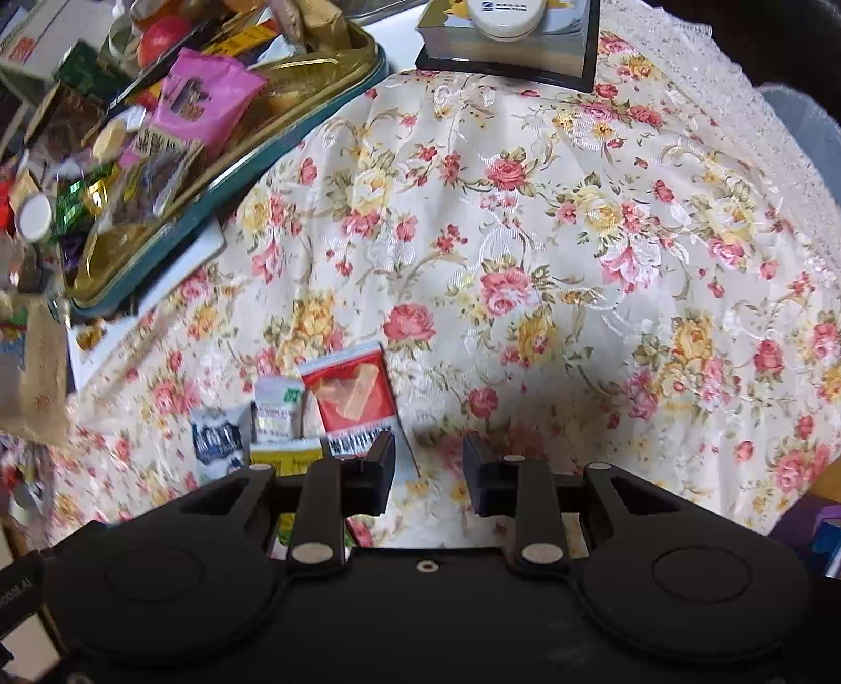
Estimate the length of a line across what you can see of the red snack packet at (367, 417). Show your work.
Real size ≈ 4.0 cm
Edges: (325, 429), (396, 409)
Size in pixels = √((396 − 325)² + (429 − 409)²) = 74 px
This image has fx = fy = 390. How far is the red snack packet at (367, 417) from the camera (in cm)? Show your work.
Depth = focal length × real size / size in pixels = 390 × 4.0 / 74 = 21.1 cm
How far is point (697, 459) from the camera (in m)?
0.170
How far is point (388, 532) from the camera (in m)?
0.199
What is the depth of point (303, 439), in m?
0.193
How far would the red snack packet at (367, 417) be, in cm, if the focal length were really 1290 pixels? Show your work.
Depth = focal length × real size / size in pixels = 1290 × 4.0 / 74 = 69.7 cm
